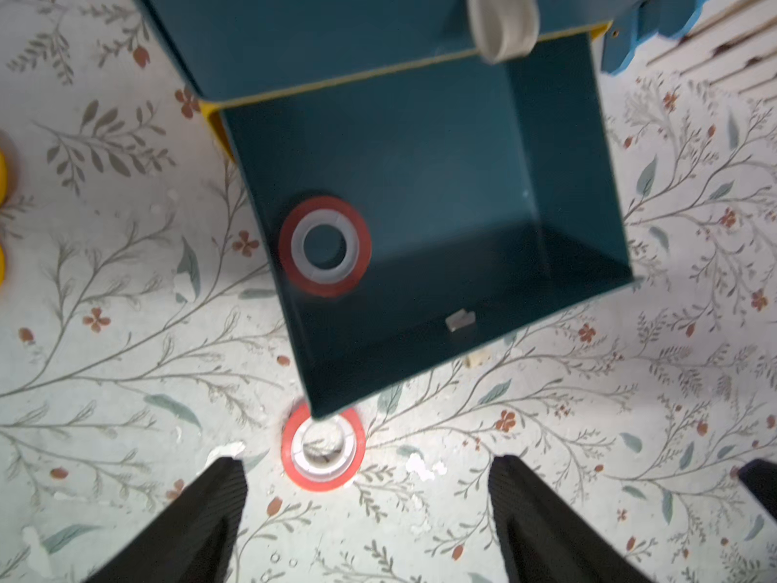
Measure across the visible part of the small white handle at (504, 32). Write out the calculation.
Actual size ≈ 1.8 cm
Edge pixels: (471, 32), (539, 32)
Apparent size = 539 - 471 = 68 px
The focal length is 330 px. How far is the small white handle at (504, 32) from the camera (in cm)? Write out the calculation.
Depth = focal length · actual size / apparent size = 330 · 1.8 / 68 = 8.7 cm
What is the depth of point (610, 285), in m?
0.187
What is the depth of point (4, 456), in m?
0.171
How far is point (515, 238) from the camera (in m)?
0.226
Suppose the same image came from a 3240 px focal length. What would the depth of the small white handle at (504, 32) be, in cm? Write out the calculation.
Depth = focal length · actual size / apparent size = 3240 · 1.8 / 68 = 85.8 cm
